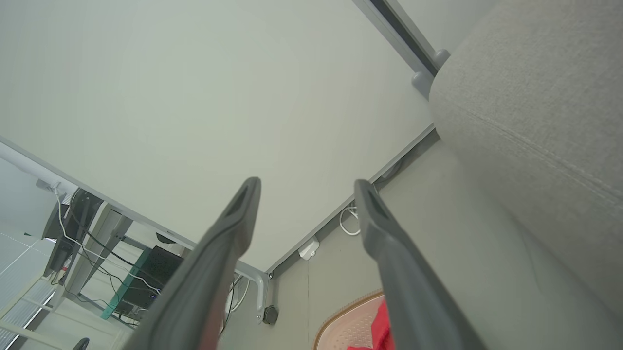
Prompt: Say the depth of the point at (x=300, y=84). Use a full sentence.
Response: The image puts the point at (x=300, y=84) at a depth of 66.8 cm.

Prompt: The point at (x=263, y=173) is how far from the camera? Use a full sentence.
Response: Seen from the camera, the point at (x=263, y=173) lies at a depth of 80.1 cm.

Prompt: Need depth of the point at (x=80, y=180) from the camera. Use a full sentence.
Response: The distance between the lens and the point at (x=80, y=180) is 77.7 cm.

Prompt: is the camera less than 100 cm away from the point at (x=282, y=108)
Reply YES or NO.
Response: YES

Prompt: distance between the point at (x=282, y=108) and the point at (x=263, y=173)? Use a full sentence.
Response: Taking depth into account, the point at (x=282, y=108) and the point at (x=263, y=173) are 22.8 cm apart.

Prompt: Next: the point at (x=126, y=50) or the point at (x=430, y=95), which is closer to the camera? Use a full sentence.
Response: In this photo, of the point at (x=126, y=50) and the point at (x=430, y=95), the one closer to the camera is the point at (x=430, y=95).

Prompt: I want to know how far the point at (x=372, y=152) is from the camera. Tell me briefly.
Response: The point at (x=372, y=152) is at a depth of 78.7 cm.

